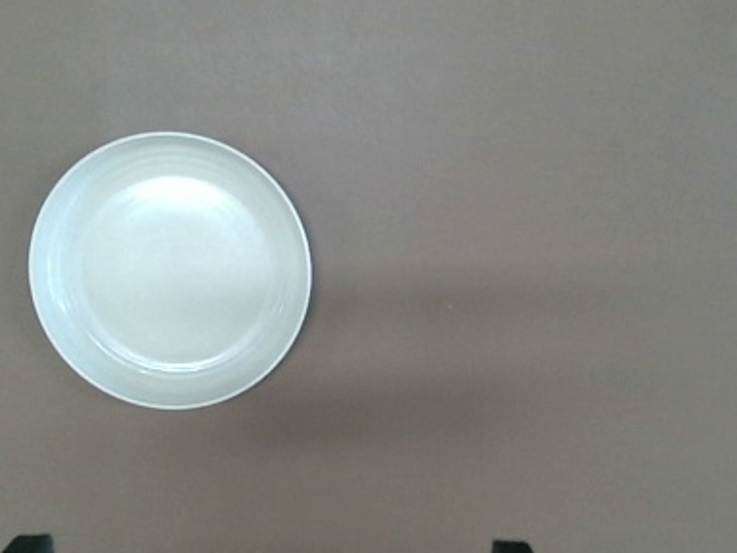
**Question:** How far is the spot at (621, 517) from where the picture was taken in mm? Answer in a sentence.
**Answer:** From the lens, the spot at (621, 517) is about 585 mm away.

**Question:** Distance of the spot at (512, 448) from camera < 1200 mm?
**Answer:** yes

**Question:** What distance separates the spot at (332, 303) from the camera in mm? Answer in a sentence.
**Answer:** From where the picture was taken, the spot at (332, 303) is about 552 mm away.

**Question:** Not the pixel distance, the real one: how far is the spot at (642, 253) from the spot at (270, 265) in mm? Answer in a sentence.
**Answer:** A straight line from the spot at (642, 253) to the spot at (270, 265) would be 276 mm long.

